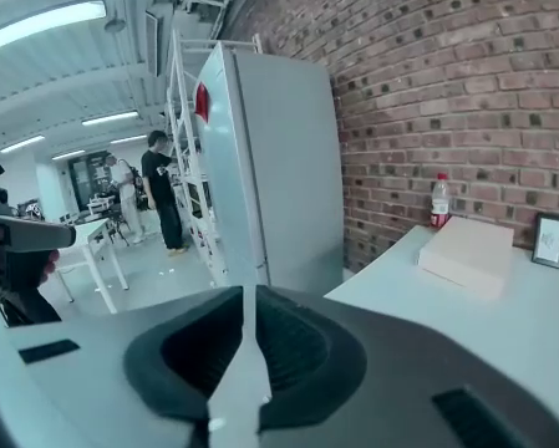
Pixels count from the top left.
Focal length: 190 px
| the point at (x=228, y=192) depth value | 77.5 centimetres. |
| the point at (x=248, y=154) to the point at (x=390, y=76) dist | 69.4 centimetres. |
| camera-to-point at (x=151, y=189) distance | 199.6 centimetres. |
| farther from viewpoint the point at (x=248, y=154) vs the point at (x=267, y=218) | The point at (x=267, y=218). |
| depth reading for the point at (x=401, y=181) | 76.7 centimetres. |
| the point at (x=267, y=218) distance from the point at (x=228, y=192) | 20.9 centimetres. |
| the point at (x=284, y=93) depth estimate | 64.7 centimetres. |
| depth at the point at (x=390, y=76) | 61.1 centimetres. |
